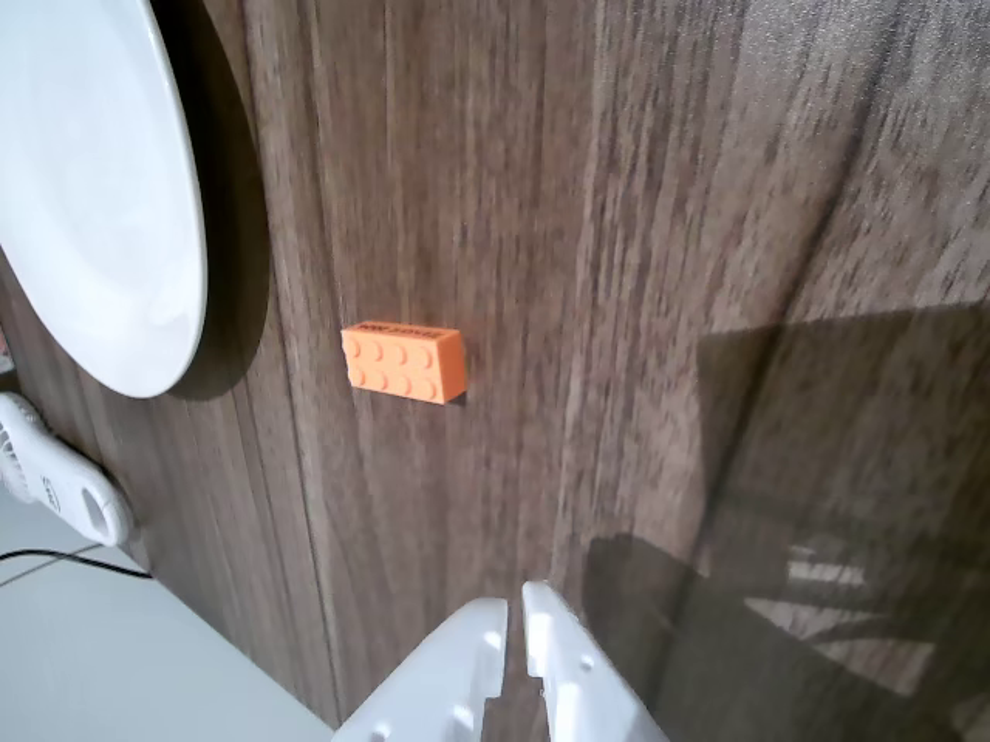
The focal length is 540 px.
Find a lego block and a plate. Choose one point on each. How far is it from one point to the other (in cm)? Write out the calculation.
Lego block: pixel (404, 360), depth ≈ 14.1 cm
Plate: pixel (93, 201), depth ≈ 23.4 cm
Difference in the image plane ≈ 16.2 cm
Depth difference = 23.4 − 14.1 = 9.3 cm
Straight-line distance = √(difference in the image plane² + depth difference²) = √(16.2² + 9.3²) = 18.7 cm
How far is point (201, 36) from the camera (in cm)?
16.5
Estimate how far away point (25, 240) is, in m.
0.266
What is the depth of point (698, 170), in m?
0.097
